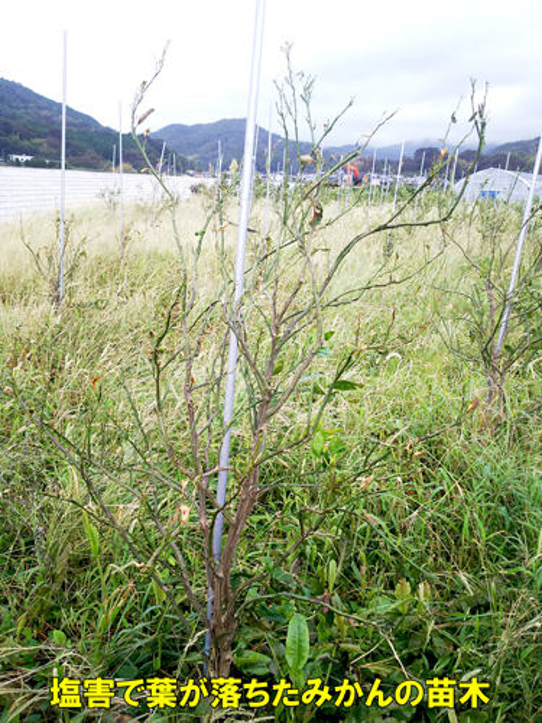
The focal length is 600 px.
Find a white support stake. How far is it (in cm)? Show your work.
Position in the image: (64, 164)
Edge pixels: (61, 302), (64, 31)
Apparent size = sqrt((64 - 61)^2 + (302 - 31)^2) = 271 px
True size ≈ 205.0 cm
Depth = focal length * true size / apparent size = 600 * 205.0 / 271 = 453.9 cm
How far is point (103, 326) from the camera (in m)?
3.971
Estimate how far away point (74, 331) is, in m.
3.796
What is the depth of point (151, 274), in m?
5.363
